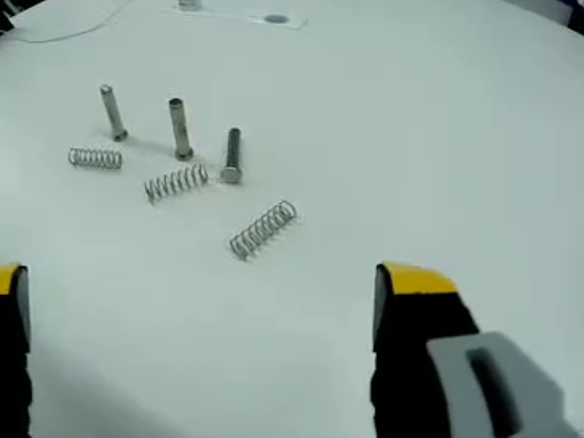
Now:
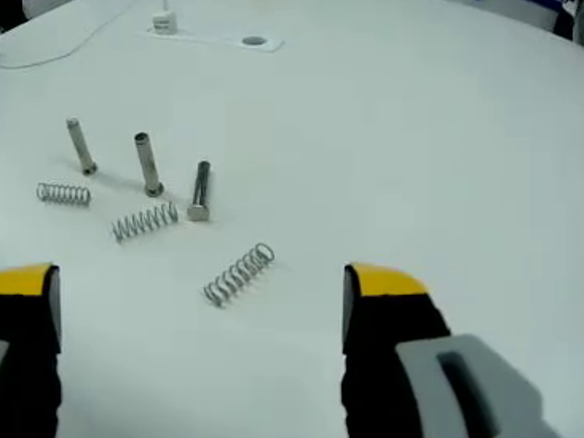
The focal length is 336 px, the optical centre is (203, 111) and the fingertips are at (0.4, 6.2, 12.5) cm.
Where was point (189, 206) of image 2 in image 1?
[221, 169]
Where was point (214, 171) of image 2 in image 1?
[245, 137]
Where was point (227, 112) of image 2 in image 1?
[254, 83]
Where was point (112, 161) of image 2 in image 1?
[143, 127]
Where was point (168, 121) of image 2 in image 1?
[197, 91]
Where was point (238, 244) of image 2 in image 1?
[263, 202]
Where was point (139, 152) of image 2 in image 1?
[173, 116]
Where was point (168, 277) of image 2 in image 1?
[197, 236]
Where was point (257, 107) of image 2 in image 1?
[282, 80]
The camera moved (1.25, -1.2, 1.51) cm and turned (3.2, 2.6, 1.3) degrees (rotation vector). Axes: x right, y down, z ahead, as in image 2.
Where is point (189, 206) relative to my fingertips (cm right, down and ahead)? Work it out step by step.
Match in image 1: (221, 169)
Lens distortion: too large to triangulate
Depth ≈ 24.9 cm
Right of the camera ≈ -1.1 cm
Down from the camera ≈ 7.2 cm
From the fingertips = (right, down, depth) - fingertips = (-1.1, 7.2, 24.9) - (0.4, 6.2, 12.5) = (-1.5, 1.0, 12.4) cm
Between the fingers? no
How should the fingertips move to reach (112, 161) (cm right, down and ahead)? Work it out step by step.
Match in image 1: (143, 127)
Lens distortion: too large to triangulate
Depth ≈ 32.0 cm
Right of the camera ≈ -9.0 cm
Down from the camera ≈ 4.9 cm
From the fingertips = (right, down, depth) - fingertips = (-9.0, 4.9, 32.0) - (0.4, 6.2, 12.5) = (-9.4, -1.3, 19.5) cm
Between the fingers? no
